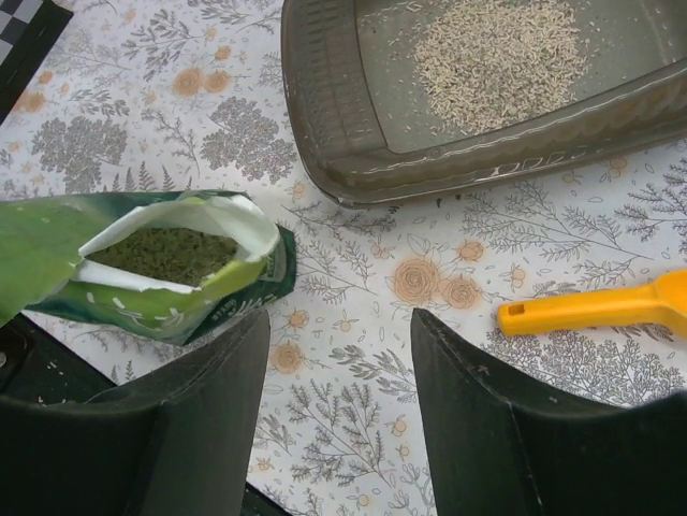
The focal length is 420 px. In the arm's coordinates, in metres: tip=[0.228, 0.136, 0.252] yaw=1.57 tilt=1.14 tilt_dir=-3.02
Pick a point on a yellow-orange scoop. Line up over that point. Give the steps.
Yellow-orange scoop: at (659, 303)
Going straight down, the gripper lands at: (411, 350)
Gap right in the image ≈ 0.183 m
Gap up in the image ≈ 0.029 m
Image right, in the arm's axes = (cos(yaw), sin(yaw)) = (cos(1.57), sin(1.57)) = (0.001, 1.000)
Image up, in the arm's axes = (-sin(yaw), cos(yaw)) = (-1.000, 0.001)
Move = gap right × image right + gap up × image up = 0.183 × (0.001, 1.000) + 0.029 × (-1.000, 0.001) = (-0.029, 0.183) m
Target = tip + move = (0.228, 0.136) + (-0.029, 0.183) = (0.199, 0.319) m
Distance to move = √((-0.029)² + 0.183²) = 0.185 m
Lined up to begin with (within 0.02 m)? 0.185 ≥ 0.02, so no
